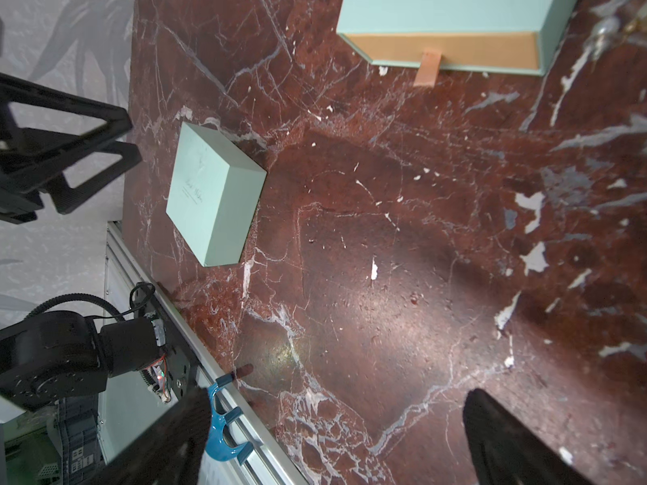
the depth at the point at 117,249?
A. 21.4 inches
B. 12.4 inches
A
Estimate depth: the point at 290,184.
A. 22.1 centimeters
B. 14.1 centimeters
A
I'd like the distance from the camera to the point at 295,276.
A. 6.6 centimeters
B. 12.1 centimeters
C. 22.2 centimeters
C
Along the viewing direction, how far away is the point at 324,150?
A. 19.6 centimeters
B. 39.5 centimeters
A
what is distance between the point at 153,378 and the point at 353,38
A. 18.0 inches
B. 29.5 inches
A
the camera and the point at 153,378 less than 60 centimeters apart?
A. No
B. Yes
B
